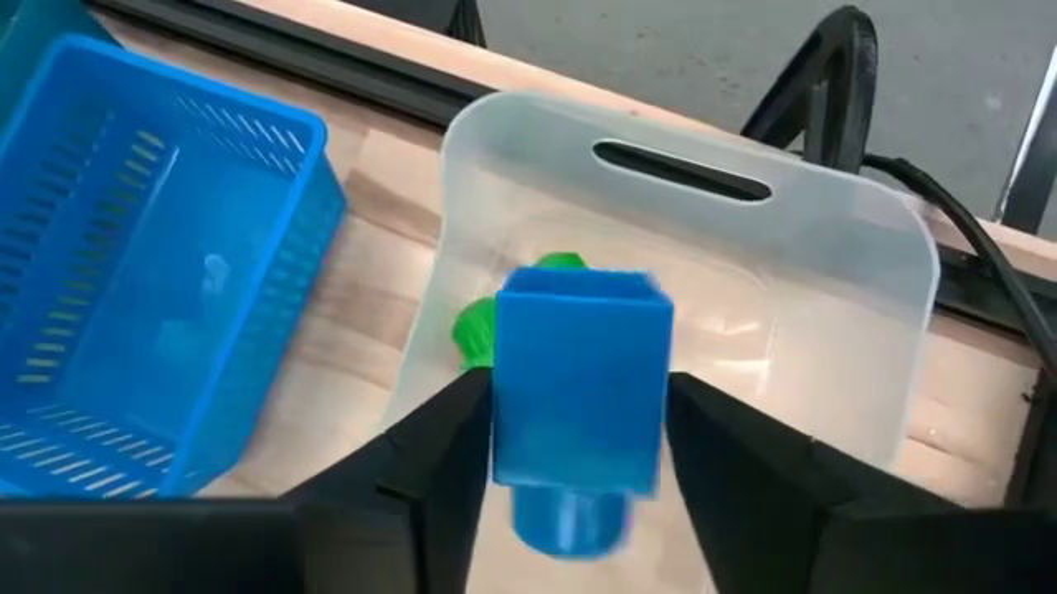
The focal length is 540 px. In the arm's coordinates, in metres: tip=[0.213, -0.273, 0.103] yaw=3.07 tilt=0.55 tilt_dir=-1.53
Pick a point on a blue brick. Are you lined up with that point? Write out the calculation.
Blue brick: at (582, 372)
Spot straight below the gripper: (581, 391)
Gap right in the image ≈ 0.000 m
Gap up in the image ≈ 0.003 m
Image right, in the arm's axes = (cos(yaw), sin(yaw)) = (cos(3.07), sin(3.07)) = (-0.997, 0.072)
Image up, in the arm's axes = (-sin(yaw), cos(yaw)) = (-0.072, -0.997)
Move = gap right * image right + gap up * image up = 0.000 * (-0.997, 0.072) + 0.003 * (-0.072, -0.997) = (0.000, -0.003) m
Target = tip + move = (0.213, -0.273) + (0.000, -0.003) = (0.213, -0.276) m
Distance to move = sqrt(0.000^2 + (-0.003)^2) = 0.003 m
Lined up (within 0.02 m)? 0.003 < 0.02, so yes
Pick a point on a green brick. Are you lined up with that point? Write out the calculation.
Green brick: at (476, 324)
Spot straight below the gripper: (581, 391)
Gap right in the image ≈ -0.036 m
Gap up in the image ≈ 0.025 m
Image right, in the arm's axes = (cos(yaw), sin(yaw)) = (cos(3.07), sin(3.07)) = (-0.997, 0.072)
Image up, in the arm's axes = (-sin(yaw), cos(yaw)) = (-0.072, -0.997)
Move = gap right * image right + gap up * image up = -0.036 * (-0.997, 0.072) + 0.025 * (-0.072, -0.997) = (0.034, -0.028) m
Target = tip + move = (0.213, -0.273) + (0.034, -0.028) = (0.247, -0.301) m
Distance to move = sqrt(0.034^2 + (-0.028)^2) = 0.044 m
Lined up (within 0.02 m)? 0.044 >= 0.02, so no
